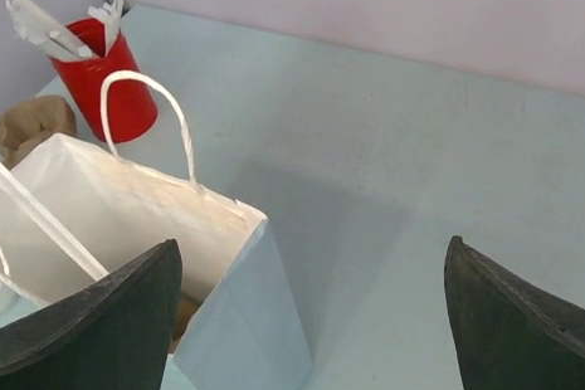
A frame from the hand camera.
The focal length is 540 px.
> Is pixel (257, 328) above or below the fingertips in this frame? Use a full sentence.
In the frame, pixel (257, 328) is below the fingertips.
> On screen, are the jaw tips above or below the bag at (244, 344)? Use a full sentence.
The jaw tips appear above the bag at (244, 344) in the image.
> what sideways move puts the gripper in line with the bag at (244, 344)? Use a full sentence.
The horizontal offset in the image from the tool tip to the bag at (244, 344) is 51 millimeters to the left.
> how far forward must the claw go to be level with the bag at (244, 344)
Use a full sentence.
Along where the gripper points, the separation between its tips and the bag at (244, 344) is 83 millimeters.
